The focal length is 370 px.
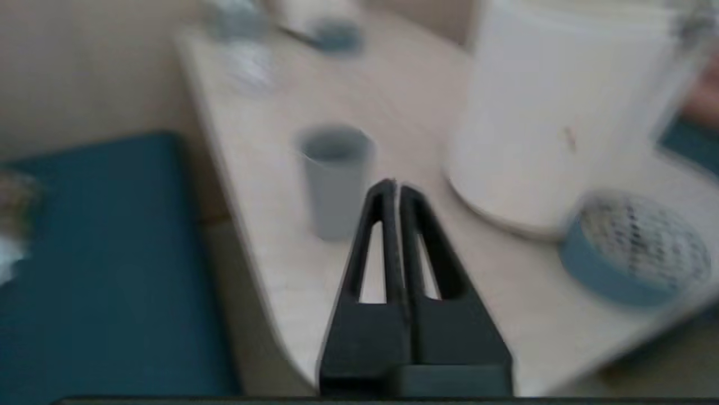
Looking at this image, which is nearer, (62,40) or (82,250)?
(82,250)

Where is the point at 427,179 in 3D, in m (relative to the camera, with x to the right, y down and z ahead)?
(0.095, -0.039, 0.522)

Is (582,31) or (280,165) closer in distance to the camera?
(582,31)

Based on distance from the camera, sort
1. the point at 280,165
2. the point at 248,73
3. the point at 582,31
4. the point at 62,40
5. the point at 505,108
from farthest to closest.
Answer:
the point at 62,40
the point at 248,73
the point at 280,165
the point at 505,108
the point at 582,31

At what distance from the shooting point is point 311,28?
3.153ft

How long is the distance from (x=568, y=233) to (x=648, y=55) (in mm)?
184

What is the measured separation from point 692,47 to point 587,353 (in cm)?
27.2

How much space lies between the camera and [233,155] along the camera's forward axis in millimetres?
552

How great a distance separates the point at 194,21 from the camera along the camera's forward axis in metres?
1.096

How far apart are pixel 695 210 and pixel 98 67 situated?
4.611ft

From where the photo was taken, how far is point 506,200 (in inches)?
16.24

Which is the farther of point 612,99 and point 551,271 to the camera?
point 551,271

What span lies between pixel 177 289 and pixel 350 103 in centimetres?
49.8

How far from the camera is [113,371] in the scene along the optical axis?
0.595 meters

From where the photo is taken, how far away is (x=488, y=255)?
1.360ft

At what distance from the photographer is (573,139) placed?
1.127 ft

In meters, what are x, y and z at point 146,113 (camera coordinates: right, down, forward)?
(-0.709, -0.308, 1.203)

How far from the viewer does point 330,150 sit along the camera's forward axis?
1.301 feet

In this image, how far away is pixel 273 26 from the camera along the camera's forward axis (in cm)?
105.2

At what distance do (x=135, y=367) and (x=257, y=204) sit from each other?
384mm

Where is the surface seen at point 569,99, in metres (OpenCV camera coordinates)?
(0.187, -0.096, 0.325)

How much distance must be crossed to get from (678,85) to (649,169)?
0.952 feet

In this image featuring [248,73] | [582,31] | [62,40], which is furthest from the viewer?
[62,40]
